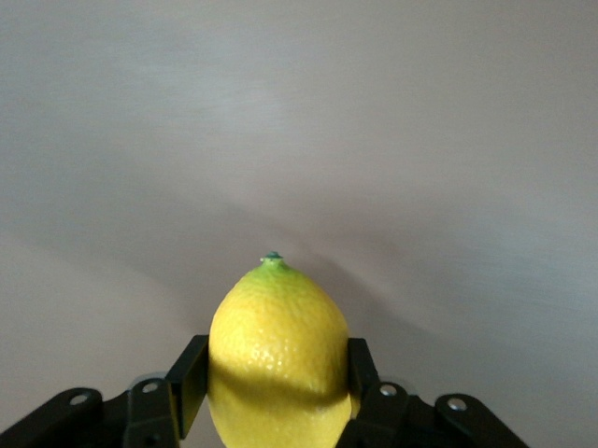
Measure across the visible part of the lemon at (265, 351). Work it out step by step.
Actual size ≈ 5.2 cm
Opposite edges: (208, 351), (347, 351)
Apparent size = 347 - 208 = 139 px
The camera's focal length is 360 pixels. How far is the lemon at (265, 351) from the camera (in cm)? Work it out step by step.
Depth = focal length × actual size / apparent size = 360 × 5.2 / 139 = 13.5 cm
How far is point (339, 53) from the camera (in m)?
0.18
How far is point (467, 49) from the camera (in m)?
0.18
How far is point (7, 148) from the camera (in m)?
0.21
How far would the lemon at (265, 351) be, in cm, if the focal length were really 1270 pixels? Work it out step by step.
Depth = focal length × actual size / apparent size = 1270 × 5.2 / 139 = 47.5 cm
